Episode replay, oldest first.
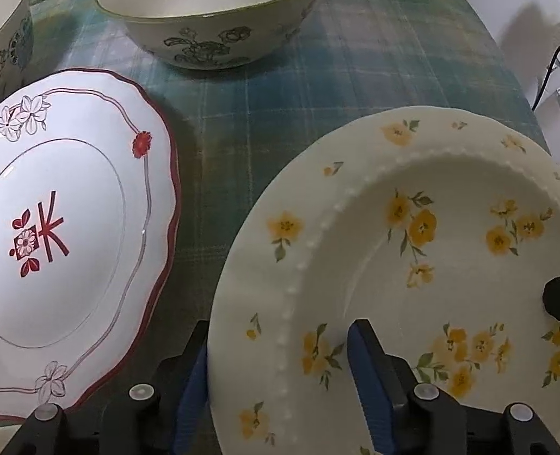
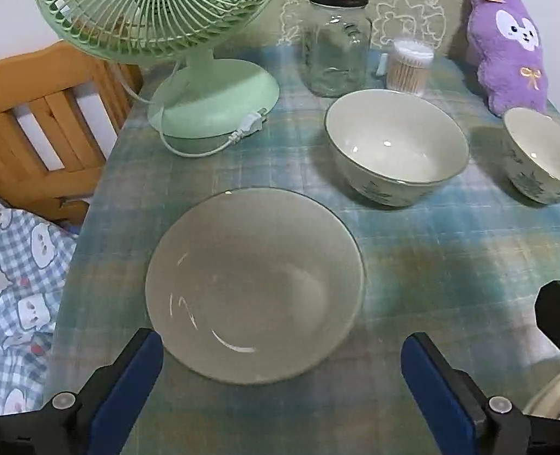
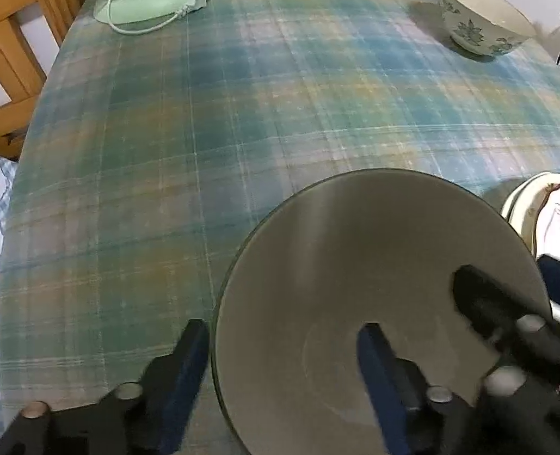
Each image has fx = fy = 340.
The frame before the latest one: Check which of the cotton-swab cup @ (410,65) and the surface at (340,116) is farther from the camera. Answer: Measured from the camera, the farther of the cotton-swab cup @ (410,65) and the surface at (340,116) is the cotton-swab cup @ (410,65).
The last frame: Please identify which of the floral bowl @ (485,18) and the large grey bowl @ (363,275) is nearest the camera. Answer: Comparing the floral bowl @ (485,18) with the large grey bowl @ (363,275), the nearer to the camera is the large grey bowl.
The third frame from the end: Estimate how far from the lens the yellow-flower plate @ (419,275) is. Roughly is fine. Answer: Along the camera's viewing axis, the yellow-flower plate @ (419,275) is 13 cm out.
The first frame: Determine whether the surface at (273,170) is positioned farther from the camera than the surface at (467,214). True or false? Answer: True.
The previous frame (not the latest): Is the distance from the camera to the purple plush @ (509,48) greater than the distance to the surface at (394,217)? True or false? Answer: True.
